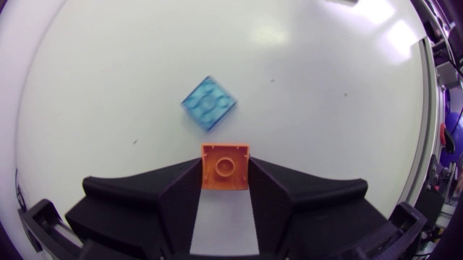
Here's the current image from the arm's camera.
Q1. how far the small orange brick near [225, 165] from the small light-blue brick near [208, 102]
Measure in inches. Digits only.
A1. 2

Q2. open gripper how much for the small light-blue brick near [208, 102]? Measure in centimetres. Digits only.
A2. 3

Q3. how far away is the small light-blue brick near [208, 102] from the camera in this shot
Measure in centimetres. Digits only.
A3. 12

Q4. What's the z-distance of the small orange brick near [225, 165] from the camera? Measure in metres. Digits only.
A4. 0.11

